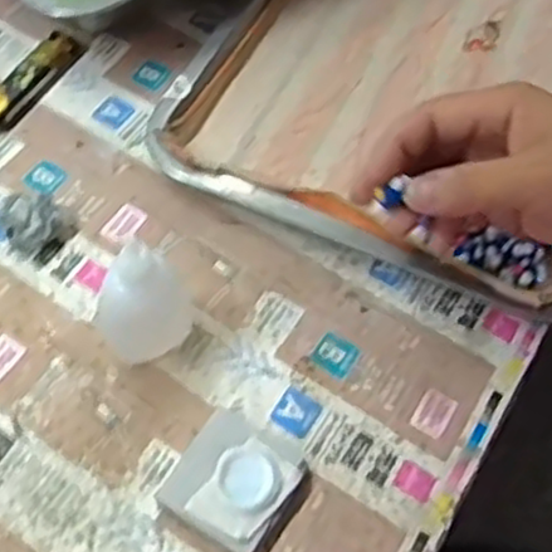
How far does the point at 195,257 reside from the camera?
1.488ft

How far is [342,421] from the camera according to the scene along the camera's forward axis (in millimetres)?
414

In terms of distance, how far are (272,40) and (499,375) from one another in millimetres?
252

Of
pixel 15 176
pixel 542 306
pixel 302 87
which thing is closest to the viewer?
pixel 542 306

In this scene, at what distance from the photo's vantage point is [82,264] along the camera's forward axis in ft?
1.48

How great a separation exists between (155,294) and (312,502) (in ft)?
0.38

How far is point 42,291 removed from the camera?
1.453ft

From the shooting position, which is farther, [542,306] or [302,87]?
[302,87]

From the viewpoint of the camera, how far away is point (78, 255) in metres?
0.45

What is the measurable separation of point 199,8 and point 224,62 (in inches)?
2.41

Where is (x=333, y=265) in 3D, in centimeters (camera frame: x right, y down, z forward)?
(3.1, -0.6, 45.7)

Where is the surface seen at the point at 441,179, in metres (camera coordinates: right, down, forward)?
(0.072, -0.042, 0.369)

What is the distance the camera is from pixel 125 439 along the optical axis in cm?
40.5

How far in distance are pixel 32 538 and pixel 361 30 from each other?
359 millimetres

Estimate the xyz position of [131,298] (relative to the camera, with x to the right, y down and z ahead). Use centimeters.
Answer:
(-6.4, 0.9, 38.1)

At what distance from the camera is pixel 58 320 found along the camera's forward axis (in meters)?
0.43

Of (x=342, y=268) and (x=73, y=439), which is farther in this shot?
(x=342, y=268)

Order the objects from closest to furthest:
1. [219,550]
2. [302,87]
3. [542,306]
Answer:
[219,550] < [542,306] < [302,87]

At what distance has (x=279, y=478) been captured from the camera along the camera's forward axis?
386 millimetres

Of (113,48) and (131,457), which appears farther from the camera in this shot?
(113,48)

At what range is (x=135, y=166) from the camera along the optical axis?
1.585 feet

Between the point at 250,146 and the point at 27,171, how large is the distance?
127 mm

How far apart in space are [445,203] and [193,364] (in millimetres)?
147
